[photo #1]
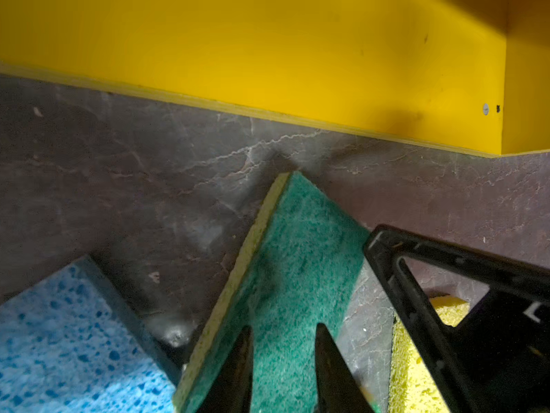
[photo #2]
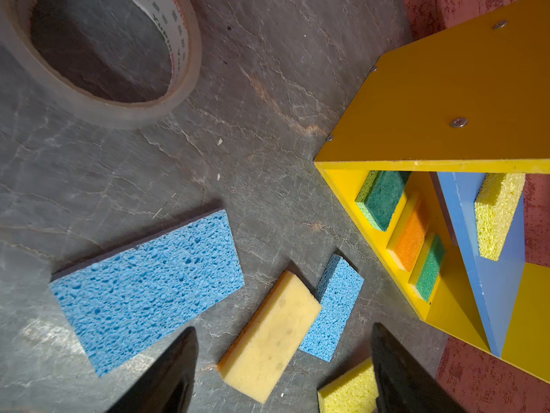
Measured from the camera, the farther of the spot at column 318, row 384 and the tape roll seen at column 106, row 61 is the spot at column 318, row 384.
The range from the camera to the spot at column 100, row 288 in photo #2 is 16.2 cm.
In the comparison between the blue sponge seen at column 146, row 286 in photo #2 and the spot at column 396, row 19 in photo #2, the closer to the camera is the blue sponge seen at column 146, row 286 in photo #2.
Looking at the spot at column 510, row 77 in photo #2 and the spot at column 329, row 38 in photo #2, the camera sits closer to the spot at column 510, row 77 in photo #2.
